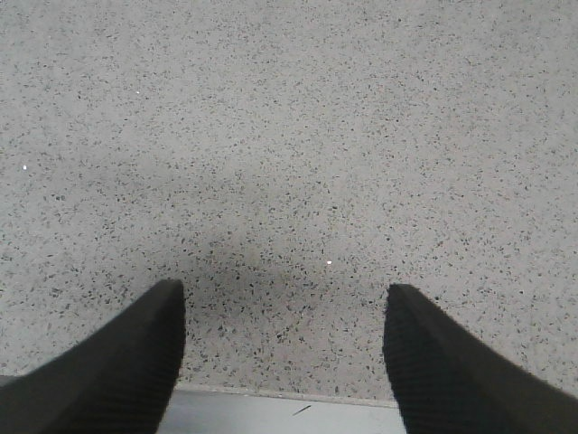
Q: i need the depth for the spot at pixel 201,89
Roughly is fine. Don't use digits.
A: three hundred seventy-six millimetres
Q: From where this photo was taken, how far away is the spot at pixel 251,70? Roughly is fine. Don't use digits.
A: three hundred eighty-eight millimetres
Q: Who is nearer to the camera, the spot at pixel 243,286 or the spot at pixel 227,41?
A: the spot at pixel 243,286
Q: How far are the spot at pixel 73,248 and the spot at pixel 201,89 from each other? Roughly is fine. Don't use digits.
A: one hundred sixty-three millimetres
Q: From where this photo was taken, how far away is the spot at pixel 57,85? Roughly is fine. Don't use digits.
A: three hundred sixty-seven millimetres
Q: how far away is the spot at pixel 416,133 from the camera in this shot
Roughly is fine. Don't use digits.
A: three hundred seventy millimetres
Q: Could you estimate how far the spot at pixel 73,248 is from the camera? Roughly is fine. Don't use digits.
A: three hundred five millimetres
